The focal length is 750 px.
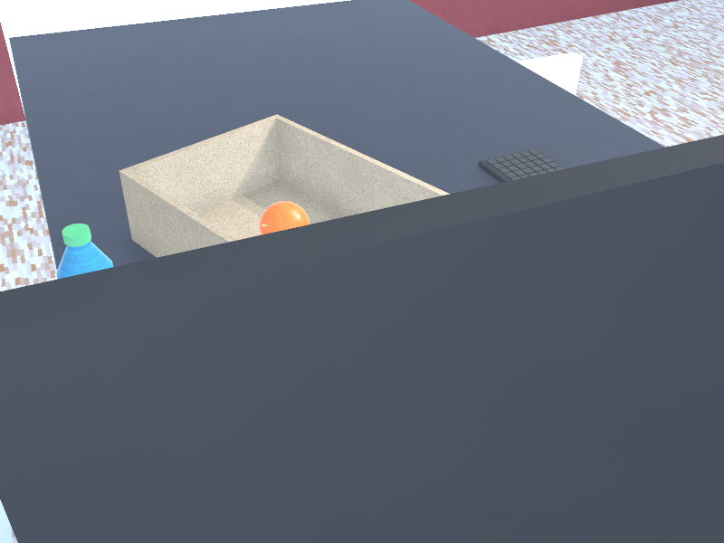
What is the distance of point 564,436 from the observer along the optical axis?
1.187ft

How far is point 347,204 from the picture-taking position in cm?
121.9

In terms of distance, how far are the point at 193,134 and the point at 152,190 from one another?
461 millimetres

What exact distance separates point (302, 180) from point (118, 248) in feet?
1.069

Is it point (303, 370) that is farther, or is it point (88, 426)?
point (303, 370)

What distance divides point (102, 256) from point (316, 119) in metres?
0.762

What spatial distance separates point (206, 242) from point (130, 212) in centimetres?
20.6

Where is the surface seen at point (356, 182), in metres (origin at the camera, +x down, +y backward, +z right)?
(-0.140, -1.182, -0.009)

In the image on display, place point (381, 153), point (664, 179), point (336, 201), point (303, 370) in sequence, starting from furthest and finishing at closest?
point (381, 153) > point (336, 201) > point (664, 179) > point (303, 370)

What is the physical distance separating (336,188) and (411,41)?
35.48 inches

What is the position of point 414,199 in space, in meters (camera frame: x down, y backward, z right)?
(-0.105, -1.100, 0.078)

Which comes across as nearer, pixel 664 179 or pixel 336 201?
pixel 664 179

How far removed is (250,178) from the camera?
1280 millimetres

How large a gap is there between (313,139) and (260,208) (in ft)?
0.477

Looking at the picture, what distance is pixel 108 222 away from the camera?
3.975 ft

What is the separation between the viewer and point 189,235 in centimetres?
102.2

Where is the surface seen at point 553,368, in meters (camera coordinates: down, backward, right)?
(0.042, -0.328, 0.083)

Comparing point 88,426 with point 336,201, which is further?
point 336,201

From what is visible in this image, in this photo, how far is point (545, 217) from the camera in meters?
0.274

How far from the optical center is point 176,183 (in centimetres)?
117.2

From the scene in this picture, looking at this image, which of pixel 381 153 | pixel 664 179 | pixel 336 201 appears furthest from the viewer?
pixel 381 153

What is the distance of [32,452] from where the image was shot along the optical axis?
23.4 cm

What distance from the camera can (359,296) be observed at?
0.257 m
